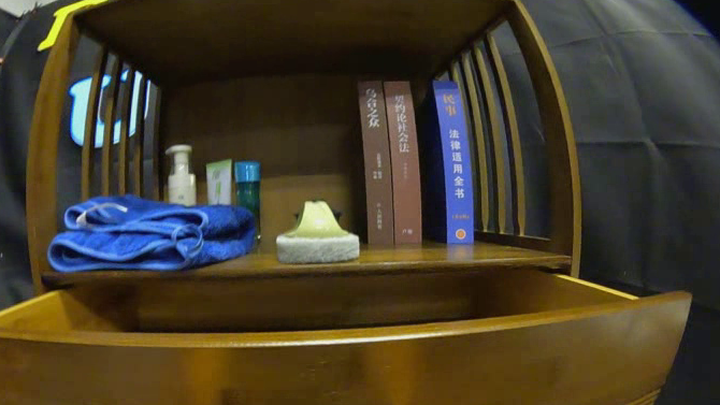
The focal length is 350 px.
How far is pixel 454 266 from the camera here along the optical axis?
282 mm

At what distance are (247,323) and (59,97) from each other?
1.288 feet

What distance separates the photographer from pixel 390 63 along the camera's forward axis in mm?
615

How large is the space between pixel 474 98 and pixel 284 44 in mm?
310

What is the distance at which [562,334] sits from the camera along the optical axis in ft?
0.453

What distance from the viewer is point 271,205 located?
0.615m

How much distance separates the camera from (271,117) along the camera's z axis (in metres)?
0.630

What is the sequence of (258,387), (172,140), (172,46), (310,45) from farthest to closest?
1. (172,140)
2. (310,45)
3. (172,46)
4. (258,387)

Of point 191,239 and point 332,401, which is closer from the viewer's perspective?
point 332,401

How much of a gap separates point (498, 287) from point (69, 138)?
121.1 cm

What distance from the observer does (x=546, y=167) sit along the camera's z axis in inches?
34.93

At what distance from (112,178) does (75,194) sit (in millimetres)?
654

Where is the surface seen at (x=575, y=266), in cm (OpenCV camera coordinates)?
(21.8, 5.7, 30.0)

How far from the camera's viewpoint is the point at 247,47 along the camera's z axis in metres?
0.509

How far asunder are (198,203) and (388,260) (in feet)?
1.325

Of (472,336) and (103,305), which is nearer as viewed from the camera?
(472,336)

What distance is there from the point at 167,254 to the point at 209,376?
18.0 centimetres

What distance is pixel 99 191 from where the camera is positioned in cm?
37.0

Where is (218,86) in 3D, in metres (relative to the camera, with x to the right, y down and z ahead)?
(-0.258, -0.276, 0.620)

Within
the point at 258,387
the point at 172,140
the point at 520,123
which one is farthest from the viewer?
the point at 520,123

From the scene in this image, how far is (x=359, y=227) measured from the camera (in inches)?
24.93

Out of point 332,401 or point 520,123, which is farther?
point 520,123

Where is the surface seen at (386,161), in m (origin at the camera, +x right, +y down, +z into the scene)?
(0.037, -0.065, 0.480)
